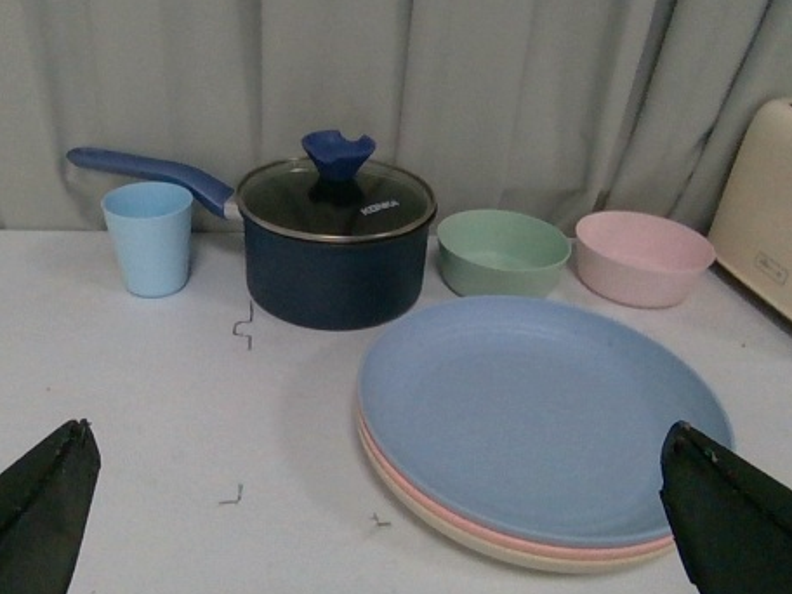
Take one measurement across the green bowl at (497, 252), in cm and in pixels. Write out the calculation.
Actual span ≈ 11.3 cm
Opposite edges: (439, 251), (568, 254)
Apparent span = √((568 − 439)² + (254 − 251)²) = 129 px
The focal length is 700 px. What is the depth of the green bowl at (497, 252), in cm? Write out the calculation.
Distance = focal length × actual span / apparent span = 700 × 11.3 / 129 = 61.3 cm
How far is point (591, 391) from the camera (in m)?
0.486
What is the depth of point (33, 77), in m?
0.603
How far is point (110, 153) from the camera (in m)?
0.637
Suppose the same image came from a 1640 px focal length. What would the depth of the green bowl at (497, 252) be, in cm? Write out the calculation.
Distance = focal length × actual span / apparent span = 1640 × 11.3 / 129 = 143.7 cm
